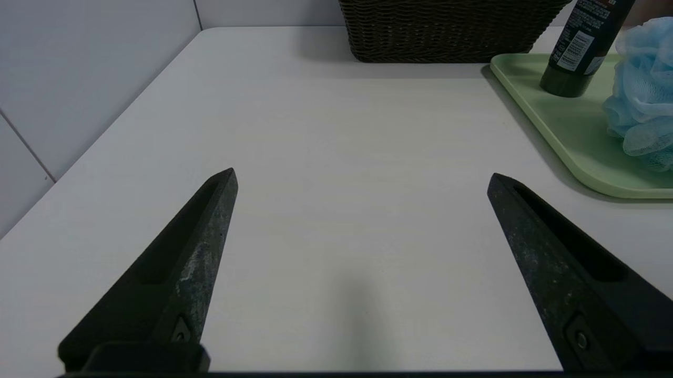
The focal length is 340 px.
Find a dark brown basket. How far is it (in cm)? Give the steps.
Position in the image: (403, 30)
Edge pixels: (348, 31), (542, 31)
Size in the image = 542 − 348 = 194 px
Actual size ≈ 23.8 cm
Distance = focal length × actual size ÷ size in the image = 340 × 23.8 ÷ 194 = 41.7 cm
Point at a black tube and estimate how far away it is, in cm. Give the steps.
Position in the image: (597, 17)
Edge pixels: (562, 31), (606, 54)
Size in the image = √((606 − 562)² + (54 − 31)²) = 50 px
Actual size ≈ 4.9 cm
Distance = focal length × actual size ÷ size in the image = 340 × 4.9 ÷ 50 = 33.3 cm
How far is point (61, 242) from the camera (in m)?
0.233
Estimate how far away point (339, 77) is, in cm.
42.1
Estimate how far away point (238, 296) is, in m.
0.199
